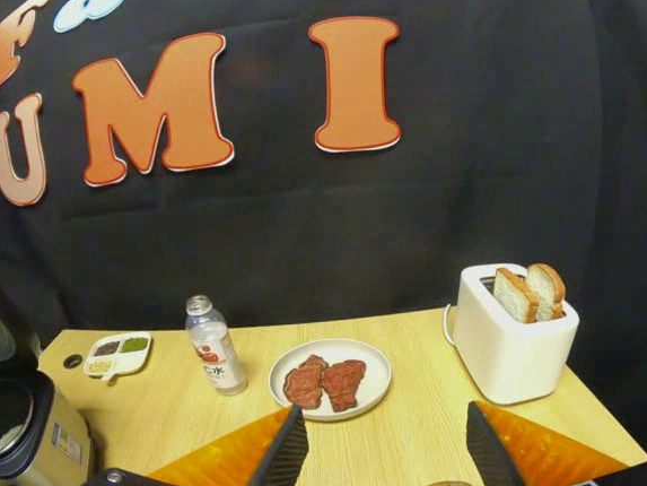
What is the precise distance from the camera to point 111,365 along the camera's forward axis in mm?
623

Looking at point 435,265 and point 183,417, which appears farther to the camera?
point 435,265

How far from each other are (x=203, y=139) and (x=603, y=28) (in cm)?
92.7

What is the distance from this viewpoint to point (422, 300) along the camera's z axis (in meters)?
0.765

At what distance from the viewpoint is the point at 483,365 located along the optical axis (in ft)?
1.470

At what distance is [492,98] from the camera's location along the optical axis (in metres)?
0.597

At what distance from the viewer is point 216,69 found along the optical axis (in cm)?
58.1

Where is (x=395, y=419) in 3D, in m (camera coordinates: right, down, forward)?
(0.093, 0.283, 0.447)

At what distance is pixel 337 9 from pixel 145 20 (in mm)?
390

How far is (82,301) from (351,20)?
961 millimetres

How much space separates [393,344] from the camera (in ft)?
2.070

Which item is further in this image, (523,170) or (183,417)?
(523,170)

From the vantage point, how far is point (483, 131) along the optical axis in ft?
2.047

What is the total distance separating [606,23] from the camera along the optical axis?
1.575 ft

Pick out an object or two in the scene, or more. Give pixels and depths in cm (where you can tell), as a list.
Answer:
- toaster (514, 332): 38.2 cm
- bottle (215, 346): 50.6 cm
- rice cooker (15, 441)
- light wooden table (423, 445): 39.0 cm

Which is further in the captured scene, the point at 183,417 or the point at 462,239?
the point at 462,239

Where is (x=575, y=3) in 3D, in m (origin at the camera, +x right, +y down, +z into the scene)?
(0.535, -0.635, 0.491)

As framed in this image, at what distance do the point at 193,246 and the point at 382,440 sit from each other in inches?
21.58
